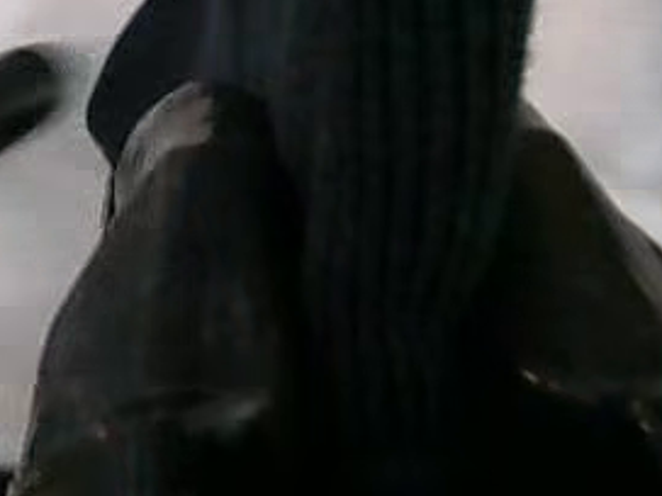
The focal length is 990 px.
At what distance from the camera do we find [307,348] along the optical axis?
0.062m

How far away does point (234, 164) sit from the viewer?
68 mm

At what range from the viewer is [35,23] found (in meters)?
0.763

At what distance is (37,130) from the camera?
2.437 feet

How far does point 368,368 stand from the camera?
2.47 inches

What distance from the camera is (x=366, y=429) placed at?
0.206 feet

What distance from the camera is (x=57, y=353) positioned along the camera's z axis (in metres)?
0.063
